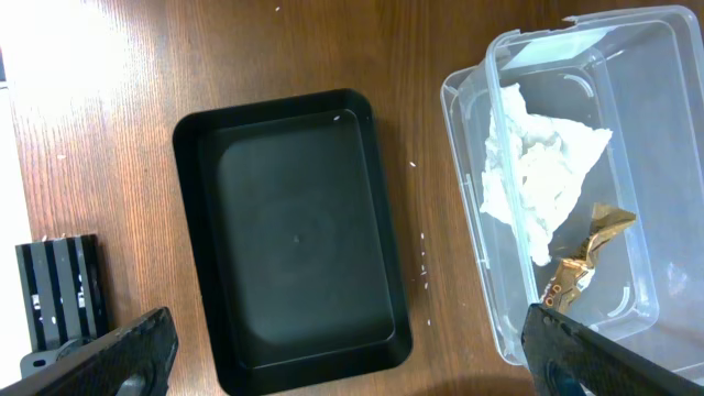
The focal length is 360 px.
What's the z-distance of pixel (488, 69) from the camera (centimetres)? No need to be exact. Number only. 29
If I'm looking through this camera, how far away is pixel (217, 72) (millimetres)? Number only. 368
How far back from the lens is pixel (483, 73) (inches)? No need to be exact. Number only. 12
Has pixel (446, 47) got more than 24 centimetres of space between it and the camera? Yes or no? Yes
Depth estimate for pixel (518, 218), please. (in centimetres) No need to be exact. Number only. 29
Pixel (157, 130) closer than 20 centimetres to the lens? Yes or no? No
